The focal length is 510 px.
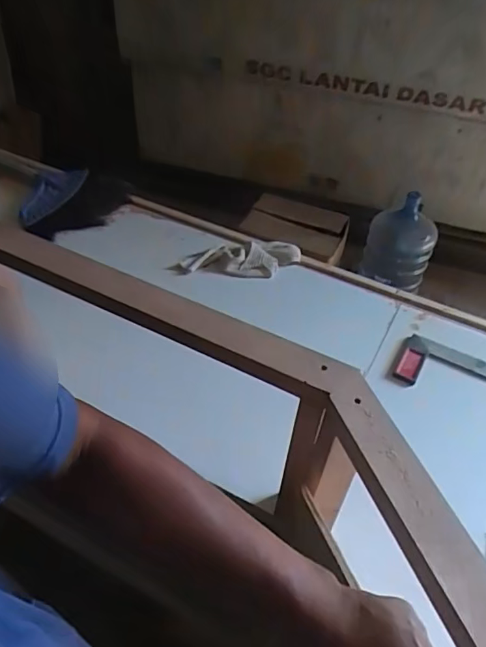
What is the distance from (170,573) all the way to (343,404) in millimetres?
217

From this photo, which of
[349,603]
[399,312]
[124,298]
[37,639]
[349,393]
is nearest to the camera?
[37,639]

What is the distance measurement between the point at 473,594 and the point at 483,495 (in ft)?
1.433

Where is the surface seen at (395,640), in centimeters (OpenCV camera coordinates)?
(11.4, 23.7, 37.8)

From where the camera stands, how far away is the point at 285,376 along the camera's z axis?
526mm

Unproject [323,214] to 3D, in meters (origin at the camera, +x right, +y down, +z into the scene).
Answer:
(0.374, -0.507, 2.351)

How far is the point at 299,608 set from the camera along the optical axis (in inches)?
15.04

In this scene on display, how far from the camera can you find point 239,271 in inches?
44.87

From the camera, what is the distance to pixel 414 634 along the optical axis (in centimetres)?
40.1

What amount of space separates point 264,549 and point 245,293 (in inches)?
30.44

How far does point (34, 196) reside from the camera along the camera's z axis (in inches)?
54.68

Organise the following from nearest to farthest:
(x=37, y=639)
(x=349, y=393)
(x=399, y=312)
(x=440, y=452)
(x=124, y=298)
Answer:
(x=37, y=639) < (x=349, y=393) < (x=124, y=298) < (x=440, y=452) < (x=399, y=312)

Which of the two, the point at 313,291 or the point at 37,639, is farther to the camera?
the point at 313,291

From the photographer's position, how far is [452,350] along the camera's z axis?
0.981 meters

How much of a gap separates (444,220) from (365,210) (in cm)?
41.4

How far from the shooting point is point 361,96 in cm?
261.0

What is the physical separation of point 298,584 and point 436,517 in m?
0.128

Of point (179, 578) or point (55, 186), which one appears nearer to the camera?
point (179, 578)

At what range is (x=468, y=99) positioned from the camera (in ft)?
7.905

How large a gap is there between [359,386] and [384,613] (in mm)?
198

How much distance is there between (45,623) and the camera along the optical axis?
0.359 metres

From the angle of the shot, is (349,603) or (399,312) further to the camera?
(399,312)

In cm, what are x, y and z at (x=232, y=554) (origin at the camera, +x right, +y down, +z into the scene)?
(-0.8, 17.7, 38.7)
